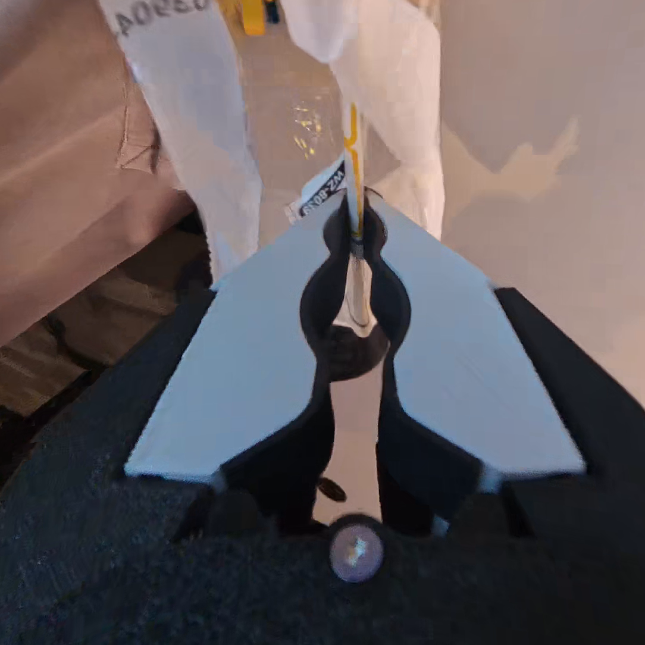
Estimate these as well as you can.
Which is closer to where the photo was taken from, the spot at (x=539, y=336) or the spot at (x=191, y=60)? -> The nearer one is the spot at (x=539, y=336).
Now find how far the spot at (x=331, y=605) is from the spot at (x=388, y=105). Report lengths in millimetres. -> Looks like 109 millimeters.
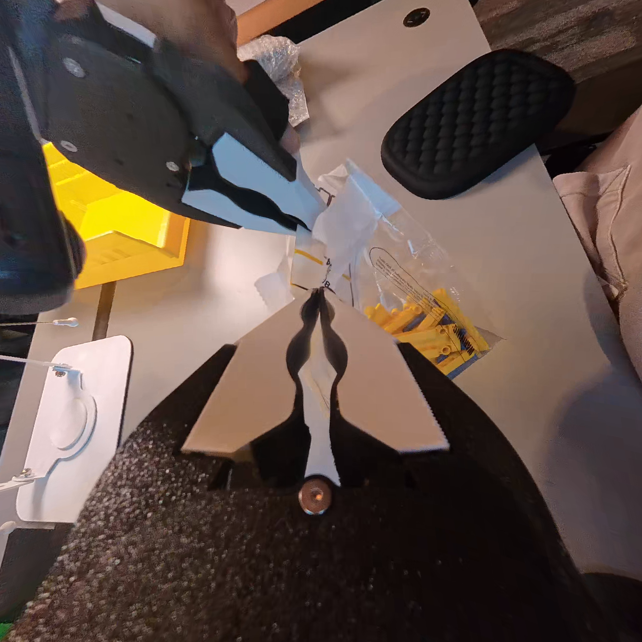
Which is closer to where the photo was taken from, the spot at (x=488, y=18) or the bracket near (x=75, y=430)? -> The nearer one is the bracket near (x=75, y=430).
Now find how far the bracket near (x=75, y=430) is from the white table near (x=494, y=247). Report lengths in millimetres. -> Looks like 539 millimeters.
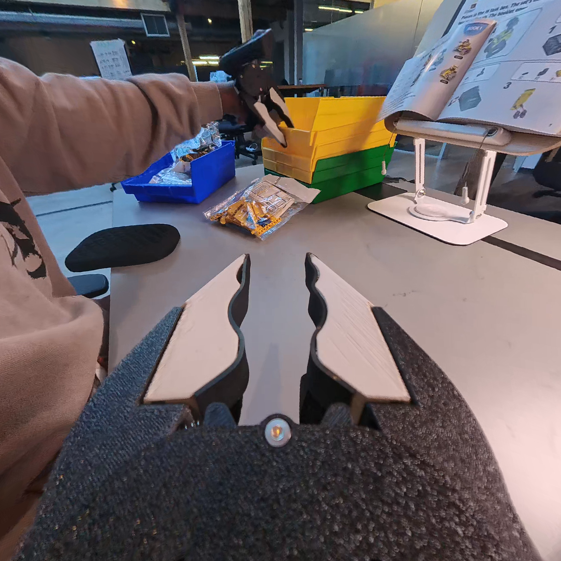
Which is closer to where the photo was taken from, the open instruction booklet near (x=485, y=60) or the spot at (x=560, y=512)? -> The nearer one is the spot at (x=560, y=512).
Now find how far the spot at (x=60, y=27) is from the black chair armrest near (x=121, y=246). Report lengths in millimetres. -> Looks like 7372 millimeters.
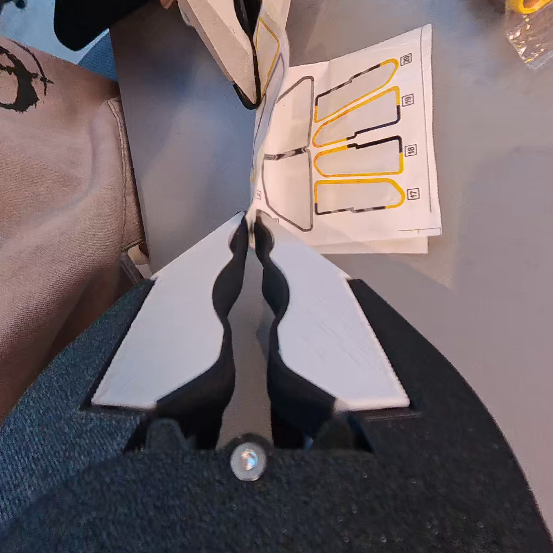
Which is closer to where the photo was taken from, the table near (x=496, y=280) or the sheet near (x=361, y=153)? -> The nearer one is the table.
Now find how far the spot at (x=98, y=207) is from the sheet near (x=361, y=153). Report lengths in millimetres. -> Looks like 158 millimeters.
